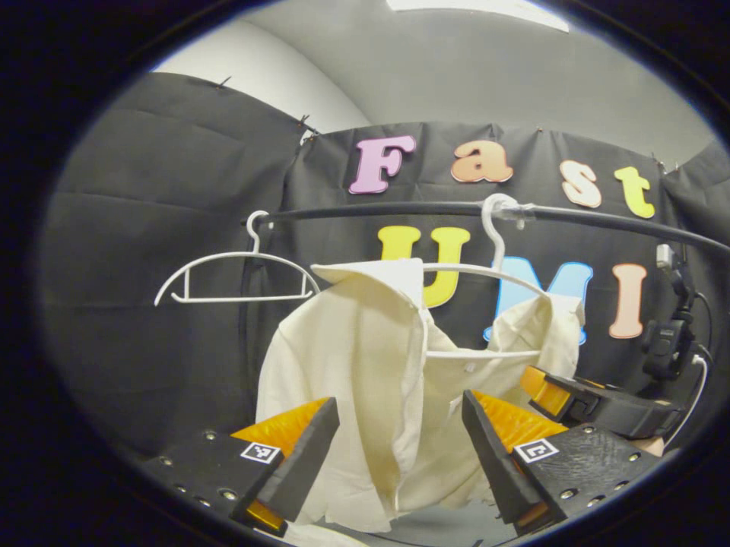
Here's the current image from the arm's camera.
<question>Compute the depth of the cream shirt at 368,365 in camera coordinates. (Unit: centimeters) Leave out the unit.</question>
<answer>20.3</answer>
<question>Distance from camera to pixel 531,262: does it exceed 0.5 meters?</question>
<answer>yep</answer>
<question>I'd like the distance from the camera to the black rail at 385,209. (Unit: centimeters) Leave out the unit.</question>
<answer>31.7</answer>
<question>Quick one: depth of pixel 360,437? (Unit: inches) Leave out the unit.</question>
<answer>7.5</answer>
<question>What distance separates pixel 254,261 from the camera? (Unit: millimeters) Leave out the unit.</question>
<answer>503</answer>
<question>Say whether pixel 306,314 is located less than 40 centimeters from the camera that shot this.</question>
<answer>yep</answer>
